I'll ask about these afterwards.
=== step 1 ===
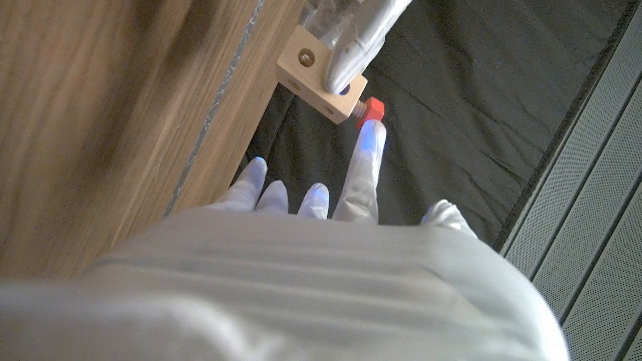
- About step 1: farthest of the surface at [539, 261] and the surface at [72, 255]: The surface at [539, 261]
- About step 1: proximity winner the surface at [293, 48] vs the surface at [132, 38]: The surface at [293, 48]
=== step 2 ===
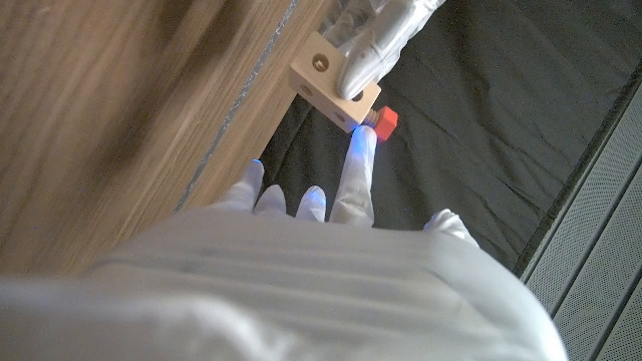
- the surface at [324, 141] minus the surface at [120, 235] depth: 0.351m
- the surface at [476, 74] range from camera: 0.625m
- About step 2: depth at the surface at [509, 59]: 0.626m
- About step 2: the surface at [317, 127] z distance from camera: 0.613m
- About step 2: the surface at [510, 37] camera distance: 0.623m
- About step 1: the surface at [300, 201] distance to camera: 0.626m
